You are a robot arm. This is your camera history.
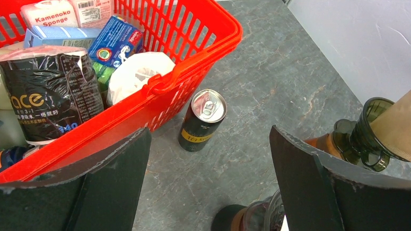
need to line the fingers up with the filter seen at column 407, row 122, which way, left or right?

right

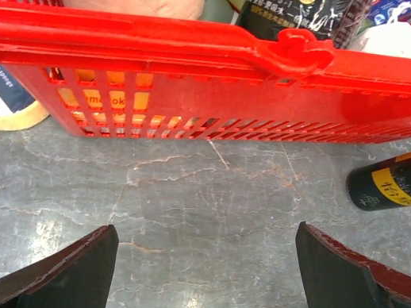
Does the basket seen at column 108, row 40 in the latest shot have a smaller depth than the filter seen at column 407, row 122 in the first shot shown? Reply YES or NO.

YES

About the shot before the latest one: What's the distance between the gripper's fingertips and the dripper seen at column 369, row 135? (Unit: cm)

~29 centimetres

